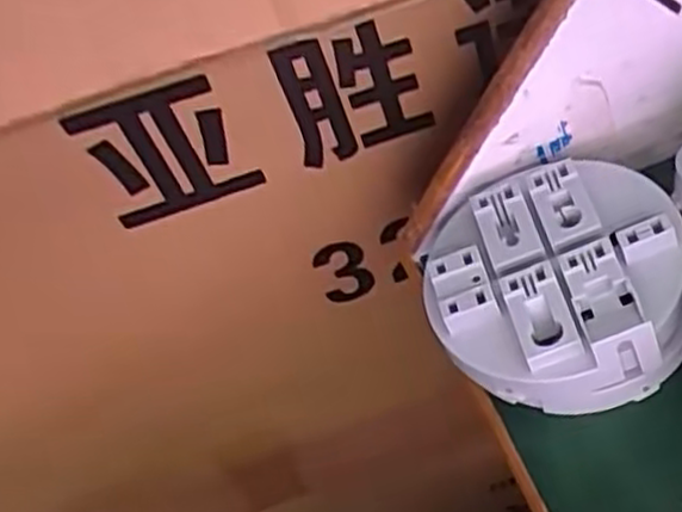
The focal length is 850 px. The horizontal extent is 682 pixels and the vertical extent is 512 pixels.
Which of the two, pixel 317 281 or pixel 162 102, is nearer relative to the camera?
pixel 162 102

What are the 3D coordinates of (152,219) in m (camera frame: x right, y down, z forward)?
(-0.080, -0.014, 0.440)

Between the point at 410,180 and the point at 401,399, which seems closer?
the point at 410,180

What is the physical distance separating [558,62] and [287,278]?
0.21m

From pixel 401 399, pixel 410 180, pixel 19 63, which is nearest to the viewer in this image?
pixel 19 63

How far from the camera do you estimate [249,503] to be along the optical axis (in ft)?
1.97

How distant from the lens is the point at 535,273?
0.31m

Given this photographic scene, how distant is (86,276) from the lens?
459mm

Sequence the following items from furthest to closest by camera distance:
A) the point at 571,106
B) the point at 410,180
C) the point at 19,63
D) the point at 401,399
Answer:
1. the point at 401,399
2. the point at 410,180
3. the point at 19,63
4. the point at 571,106

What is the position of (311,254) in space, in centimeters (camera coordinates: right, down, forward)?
(-1.1, 0.0, 47.4)

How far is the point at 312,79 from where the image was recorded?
1.344 feet

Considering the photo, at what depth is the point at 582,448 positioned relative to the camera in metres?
0.31

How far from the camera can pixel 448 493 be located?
715 millimetres

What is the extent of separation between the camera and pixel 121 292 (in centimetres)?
47.0

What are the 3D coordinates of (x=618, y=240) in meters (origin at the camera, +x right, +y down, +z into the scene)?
(0.102, -0.007, 0.310)

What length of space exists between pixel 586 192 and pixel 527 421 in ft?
0.30

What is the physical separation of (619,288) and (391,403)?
273 mm

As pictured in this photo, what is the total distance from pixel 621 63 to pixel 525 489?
174 millimetres

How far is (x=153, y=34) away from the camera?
0.36m

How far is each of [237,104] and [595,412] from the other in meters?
0.21

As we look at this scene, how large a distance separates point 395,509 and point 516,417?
1.382 feet

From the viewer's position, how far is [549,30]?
0.32 metres

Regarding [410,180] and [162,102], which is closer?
[162,102]
